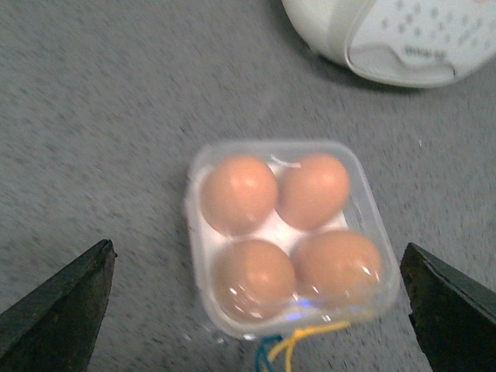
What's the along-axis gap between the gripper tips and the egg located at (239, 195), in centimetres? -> Around 7.0 cm to go.
